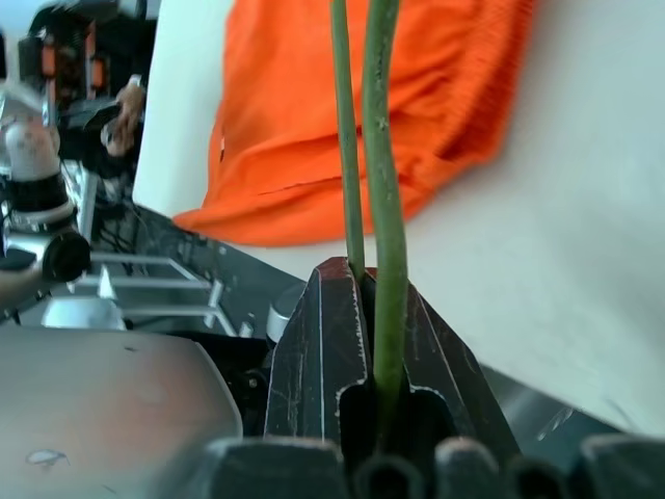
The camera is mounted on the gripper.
**For the log: distance between the spot at 19,121 and the spot at 294,256?
A. 29.0 cm
B. 19.8 cm**
A.

**Camera distance of the spot at 619,127?
A. 15.9 cm
B. 32.3 cm
C. 3.8 cm
D. 7.8 cm**
A.

**In this picture, how far from the camera is the spot at 294,256?
A. 31.6 cm
B. 3.5 cm
C. 15.2 cm
D. 7.3 cm**
A.

**The spot at 414,30 and the spot at 403,257: which of them is farther from the lens?
A. the spot at 403,257
B. the spot at 414,30**
B.

**Find the distance between the spot at 304,85 and the camera.
A. 31.3 cm
B. 17.7 cm**
A.

**How far does the spot at 19,121 lie from the point of view of this shot?
A. 15.3 cm
B. 23.8 cm
C. 37.1 cm**
C.

**If I drew a straight line from the spot at 403,257 to the spot at 277,143, how long would it be?
A. 26.1 cm
B. 7.1 cm
C. 13.6 cm**
A.

**Let me know the depth of the spot at 277,143.
A. 15.7 cm
B. 60.3 cm
C. 8.0 cm
D. 30.7 cm**
D.

